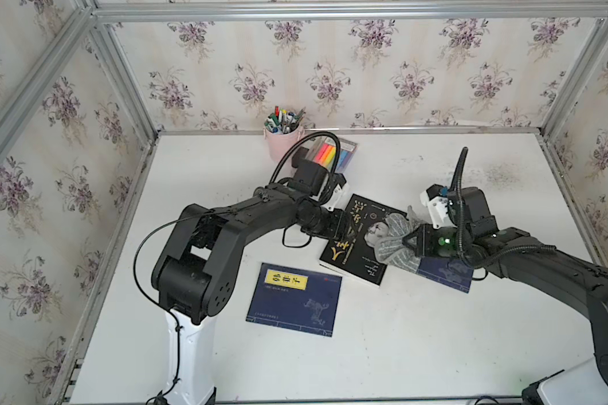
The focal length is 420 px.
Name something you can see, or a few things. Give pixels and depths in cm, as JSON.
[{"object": "pens in cup", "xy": [281, 122], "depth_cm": 112.3}]
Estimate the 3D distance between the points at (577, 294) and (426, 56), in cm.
75.6
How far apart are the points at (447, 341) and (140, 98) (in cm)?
100.3
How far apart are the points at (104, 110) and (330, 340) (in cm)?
78.5
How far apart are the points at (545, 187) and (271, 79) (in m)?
0.797
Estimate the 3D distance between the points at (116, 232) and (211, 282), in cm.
68.2
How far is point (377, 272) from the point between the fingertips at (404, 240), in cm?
9.8
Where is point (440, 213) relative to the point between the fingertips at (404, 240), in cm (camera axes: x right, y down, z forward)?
6.3, -6.5, -6.4
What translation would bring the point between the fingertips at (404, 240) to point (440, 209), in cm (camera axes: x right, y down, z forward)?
6.2, -7.4, -6.2
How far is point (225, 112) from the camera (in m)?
1.226
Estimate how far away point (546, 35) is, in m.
1.059
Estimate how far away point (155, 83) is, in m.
1.148
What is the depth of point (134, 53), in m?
1.083
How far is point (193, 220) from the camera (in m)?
0.556
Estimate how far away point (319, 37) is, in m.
1.069
